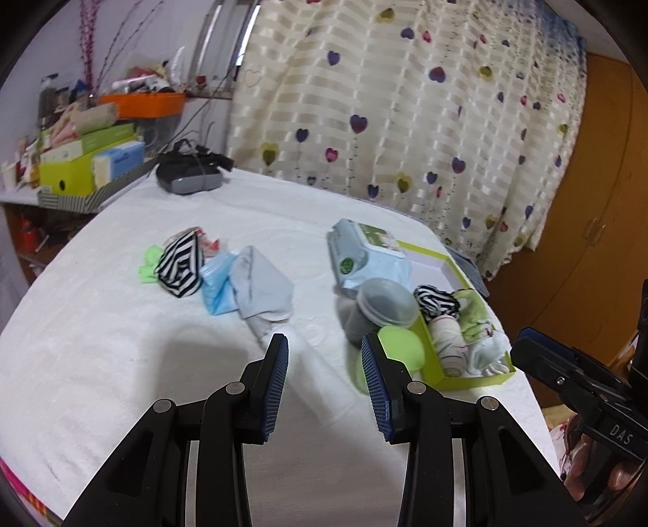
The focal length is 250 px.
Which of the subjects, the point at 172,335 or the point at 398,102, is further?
the point at 398,102

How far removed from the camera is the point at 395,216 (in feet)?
2.104

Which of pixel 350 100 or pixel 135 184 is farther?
pixel 350 100

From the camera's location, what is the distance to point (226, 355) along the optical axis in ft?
0.699

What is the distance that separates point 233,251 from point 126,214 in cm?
22.7

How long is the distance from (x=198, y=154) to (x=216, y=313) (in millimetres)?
375

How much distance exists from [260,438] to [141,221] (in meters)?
0.402

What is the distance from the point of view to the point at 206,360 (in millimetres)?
201

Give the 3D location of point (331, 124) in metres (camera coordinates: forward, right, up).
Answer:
(0.671, 0.025, 0.465)

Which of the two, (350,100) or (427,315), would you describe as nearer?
(427,315)

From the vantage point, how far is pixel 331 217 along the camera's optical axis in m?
0.509

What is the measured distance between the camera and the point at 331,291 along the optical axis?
0.329m

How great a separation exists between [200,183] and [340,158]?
0.488 meters

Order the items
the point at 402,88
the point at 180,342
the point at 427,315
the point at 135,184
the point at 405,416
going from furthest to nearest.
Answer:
the point at 402,88 → the point at 135,184 → the point at 427,315 → the point at 180,342 → the point at 405,416

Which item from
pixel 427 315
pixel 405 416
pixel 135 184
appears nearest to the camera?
pixel 405 416

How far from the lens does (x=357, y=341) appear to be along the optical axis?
0.263 meters

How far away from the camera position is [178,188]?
39.9 cm

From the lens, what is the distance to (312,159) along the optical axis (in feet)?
2.362

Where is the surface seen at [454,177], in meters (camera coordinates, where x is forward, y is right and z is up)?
(0.838, 0.518, 0.387)

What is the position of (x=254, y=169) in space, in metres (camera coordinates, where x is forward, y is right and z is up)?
(0.681, -0.207, 0.318)

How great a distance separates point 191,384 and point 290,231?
300mm

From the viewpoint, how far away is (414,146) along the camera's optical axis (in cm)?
72.3

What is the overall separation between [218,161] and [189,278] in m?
0.340
